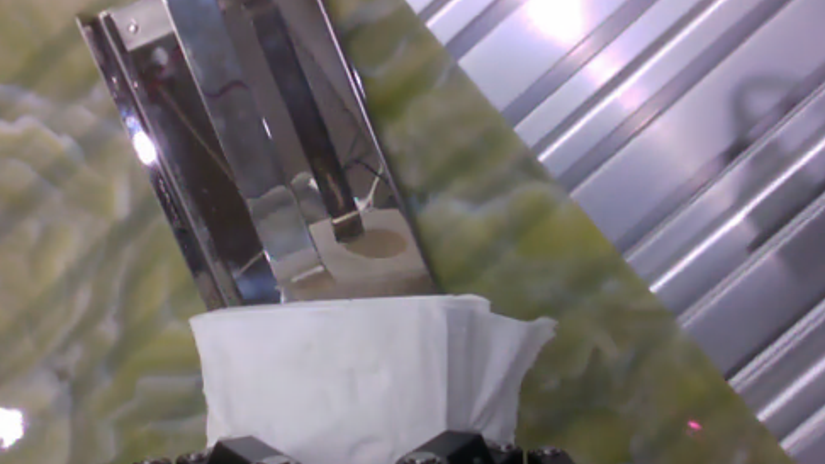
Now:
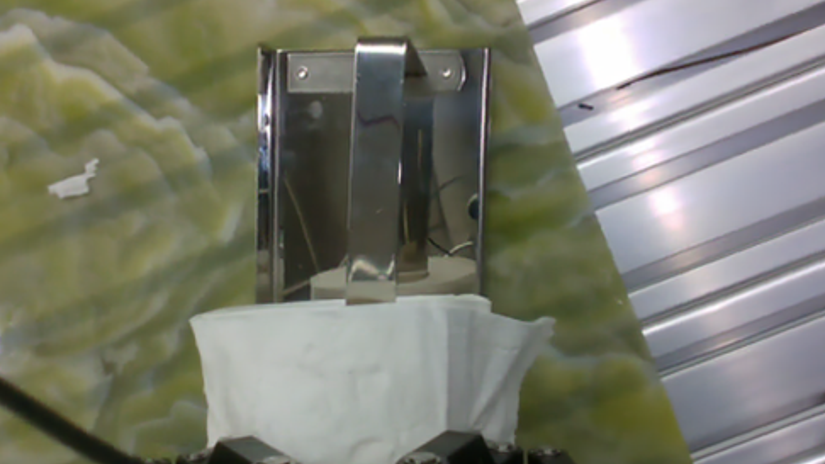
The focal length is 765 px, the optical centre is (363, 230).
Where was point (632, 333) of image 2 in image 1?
[531, 163]
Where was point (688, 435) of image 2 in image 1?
[614, 236]
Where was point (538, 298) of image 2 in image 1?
[435, 161]
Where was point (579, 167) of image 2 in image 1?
[429, 25]
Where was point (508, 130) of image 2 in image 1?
[350, 12]
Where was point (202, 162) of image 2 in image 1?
[71, 148]
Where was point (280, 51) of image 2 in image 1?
[103, 14]
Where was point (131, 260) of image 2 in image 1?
[43, 266]
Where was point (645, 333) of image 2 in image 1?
[544, 158]
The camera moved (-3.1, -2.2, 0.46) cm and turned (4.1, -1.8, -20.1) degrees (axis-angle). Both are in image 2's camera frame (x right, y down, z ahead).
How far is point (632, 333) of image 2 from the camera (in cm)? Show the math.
In image 1: (531, 163)
Lens distortion: small
Without the rotation = (531, 163) rotated by (-4.1, 1.8, 20.1) degrees = (559, 283)
Shift in x = 559 - 632 = -73 px
Pixels from centre = 559 - 363 = 196 px
Depth = (focal length * move right - pixels from centre * move ahead) / shift = (765 * (-3.1) - 196 * 0.46) / (-73) = (-2371.5 - 90.16) / (-73) = -2461.66 / (-73) = 33.7 cm
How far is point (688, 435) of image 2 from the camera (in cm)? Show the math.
In image 1: (614, 236)
Lens distortion: small
Without the rotation = (614, 236) rotated by (-4.1, 1.8, 20.1) degrees = (615, 382)
Shift in x = 615 - 688 = -73 px
Pixels from centre = 615 - 363 = 252 px
Depth = (focal length * move right - pixels from centre * move ahead) / shift = (765 * (-3.1) - 252 * 0.46) / (-73) = (-2371.5 - 115.92) / (-73) = -2487.42 / (-73) = 34.1 cm
